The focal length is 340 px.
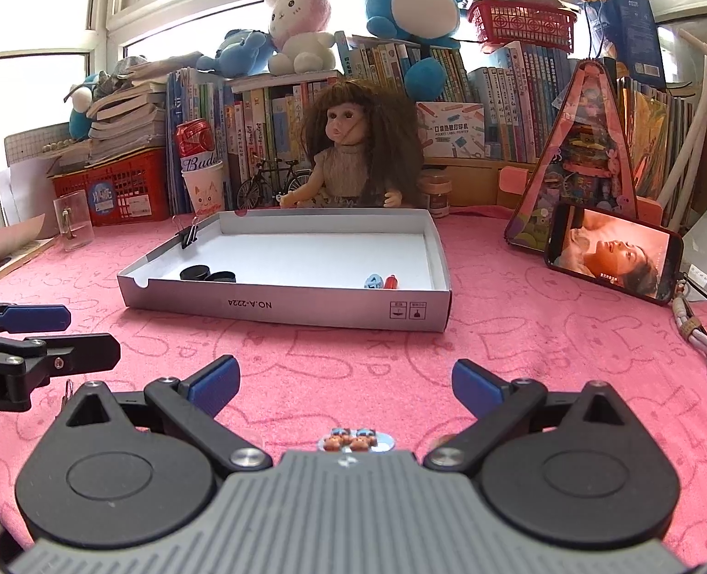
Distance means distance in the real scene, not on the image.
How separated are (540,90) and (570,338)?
50.0 centimetres

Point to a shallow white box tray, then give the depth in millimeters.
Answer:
(284, 306), 258 millimeters

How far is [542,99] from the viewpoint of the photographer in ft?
1.601

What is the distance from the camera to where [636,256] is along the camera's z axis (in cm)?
27.5

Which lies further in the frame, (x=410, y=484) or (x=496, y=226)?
(x=496, y=226)

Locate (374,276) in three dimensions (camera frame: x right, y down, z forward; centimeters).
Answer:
(2.0, -1.0, 31.7)

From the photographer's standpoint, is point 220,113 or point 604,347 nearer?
point 604,347

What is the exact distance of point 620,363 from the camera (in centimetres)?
19.7

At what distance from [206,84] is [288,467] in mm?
695

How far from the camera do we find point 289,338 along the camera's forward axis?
25.3cm

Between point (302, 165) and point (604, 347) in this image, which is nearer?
point (604, 347)

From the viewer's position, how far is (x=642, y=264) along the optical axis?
27.1 cm

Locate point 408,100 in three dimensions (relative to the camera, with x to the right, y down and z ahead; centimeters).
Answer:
(8.7, -28.9, 47.0)

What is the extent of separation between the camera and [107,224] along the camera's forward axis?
0.633 metres

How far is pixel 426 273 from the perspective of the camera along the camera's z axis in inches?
13.45

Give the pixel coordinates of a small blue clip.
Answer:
[372, 280]

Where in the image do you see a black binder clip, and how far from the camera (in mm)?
(187, 234), 391 mm

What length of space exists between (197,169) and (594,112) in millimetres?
591

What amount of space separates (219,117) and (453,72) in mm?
448

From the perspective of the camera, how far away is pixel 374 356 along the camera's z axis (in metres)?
0.232
